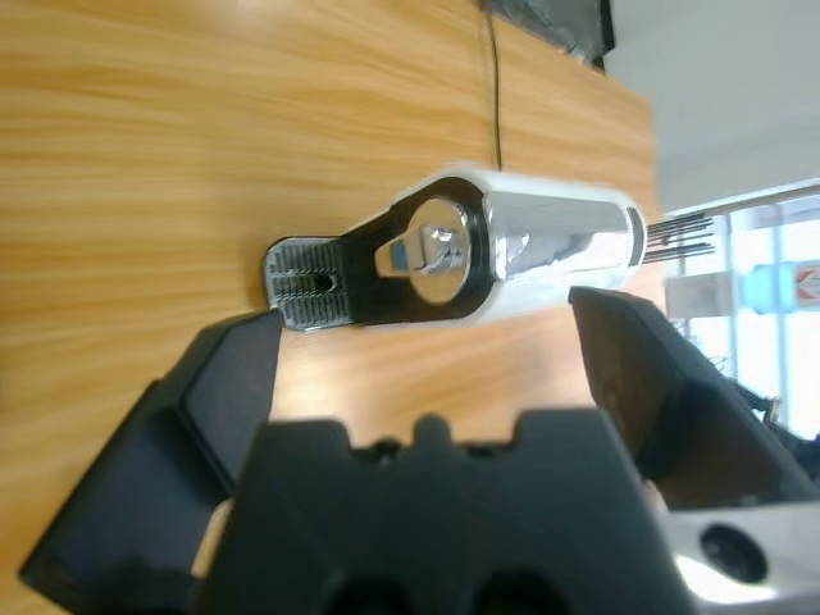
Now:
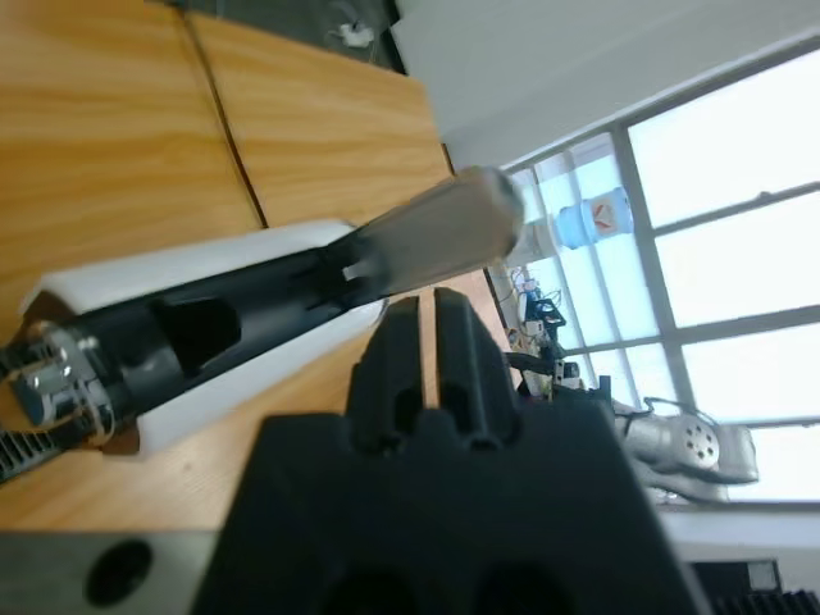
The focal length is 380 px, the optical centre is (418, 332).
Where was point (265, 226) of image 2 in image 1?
hidden
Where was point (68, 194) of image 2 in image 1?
[392, 139]
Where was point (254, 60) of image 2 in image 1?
[527, 60]
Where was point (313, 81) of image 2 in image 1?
[564, 85]
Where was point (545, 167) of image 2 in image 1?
[742, 216]
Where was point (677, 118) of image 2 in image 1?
out of view
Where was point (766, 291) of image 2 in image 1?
out of view
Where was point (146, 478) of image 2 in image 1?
[384, 370]
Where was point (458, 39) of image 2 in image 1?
[675, 71]
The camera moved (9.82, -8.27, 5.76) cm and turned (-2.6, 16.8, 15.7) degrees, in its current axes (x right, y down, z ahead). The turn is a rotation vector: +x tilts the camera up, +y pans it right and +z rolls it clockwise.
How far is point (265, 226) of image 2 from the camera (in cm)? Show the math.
Same point in image 1: hidden, so can't triangulate
Estimated depth ≈ 48.6 cm
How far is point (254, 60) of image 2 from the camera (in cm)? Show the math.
Same point in image 1: (527, 60)
Lens distortion: small
Corrected for the turn = (527, 60) rotated by (2.6, -16.8, -15.7) degrees = (335, 32)
Disparity in x = 335 − 254 = 81 px
Pixels from centre = 335 − 418 = -83 px
Depth = (focal length × move right − pixels from centre × move ahead) / disparity = (380 × 9.82 − (-83) × 5.76) / 81 = (3731.6 − (-478.08)) / 81 = 4209.68 / 81 = 52.0 cm
